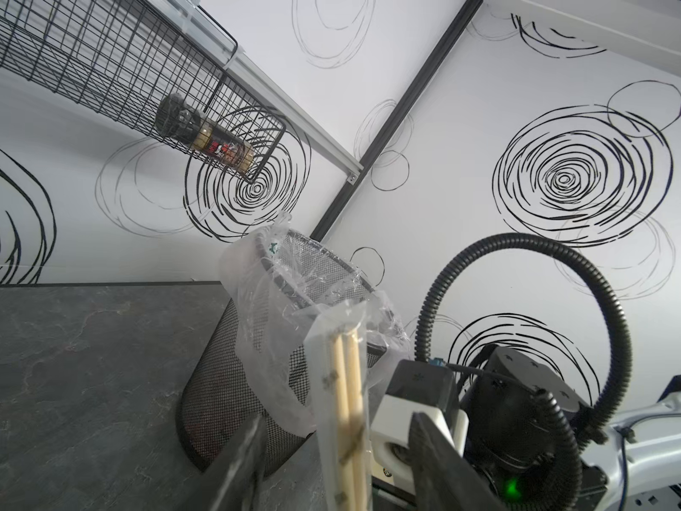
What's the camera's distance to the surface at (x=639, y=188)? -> Around 62.2 centimeters.
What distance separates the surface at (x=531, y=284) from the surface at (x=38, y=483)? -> Around 87.1 centimeters.
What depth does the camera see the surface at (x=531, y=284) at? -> Around 69.2 centimeters.
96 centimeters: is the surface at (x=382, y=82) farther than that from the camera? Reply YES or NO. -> NO.
